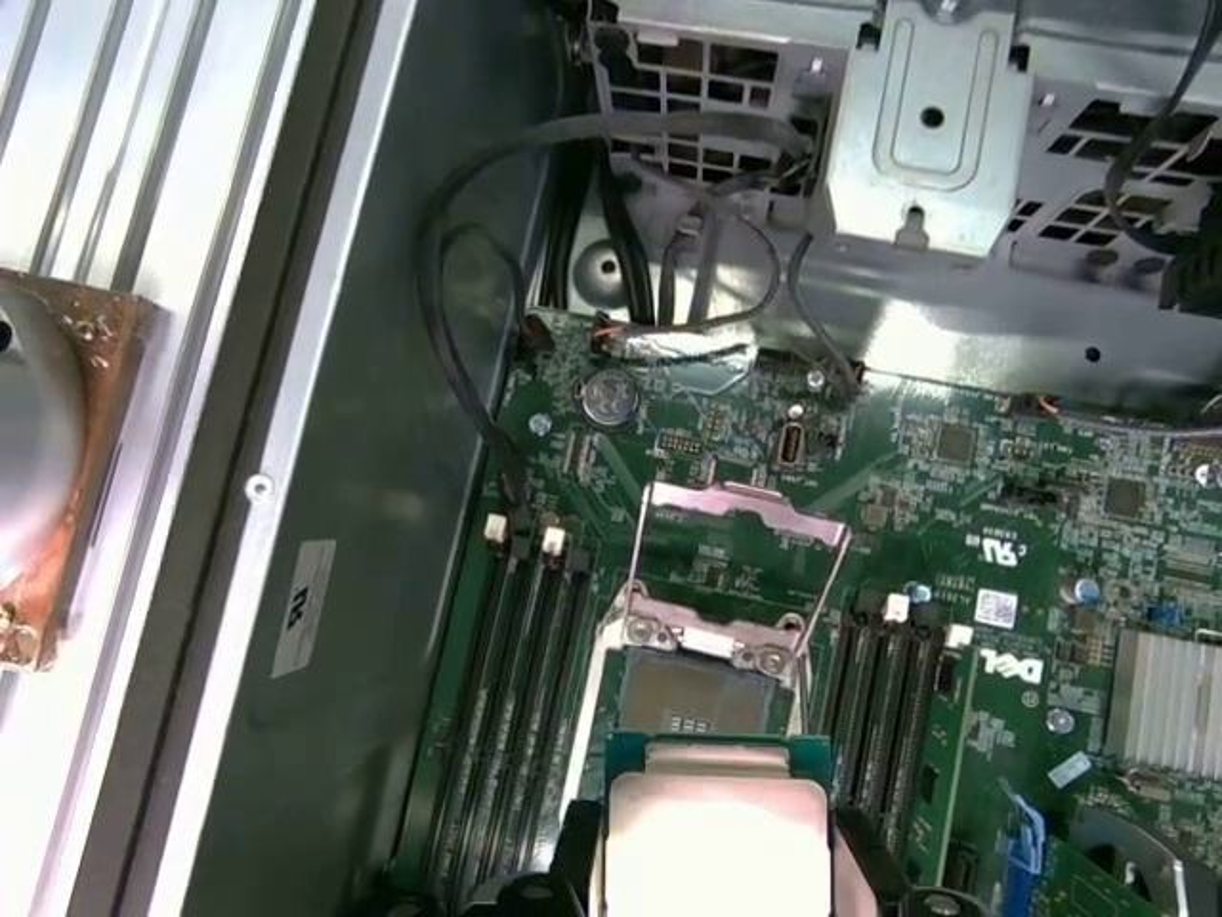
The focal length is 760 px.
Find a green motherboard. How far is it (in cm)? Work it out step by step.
Position in the image: (1033, 543)
Edge pixels: (453, 595), (1138, 716)
Size in the image = √((1138 − 453)² + (716 − 595)²) = 696 px
True size ≈ 23.8 cm
Depth = focal length × true size / size in the image = 760 × 23.8 / 696 = 26.0 cm
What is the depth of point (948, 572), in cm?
26.5
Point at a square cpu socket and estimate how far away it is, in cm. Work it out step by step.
Position in the image: (673, 692)
Edge pixels: (619, 691), (774, 691)
Size in the image = 774 − 619 = 155 px
True size ≈ 5.3 cm
Depth = focal length × true size / size in the image = 760 × 5.3 / 155 = 26.0 cm
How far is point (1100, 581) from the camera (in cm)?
26.2
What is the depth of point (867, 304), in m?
0.276
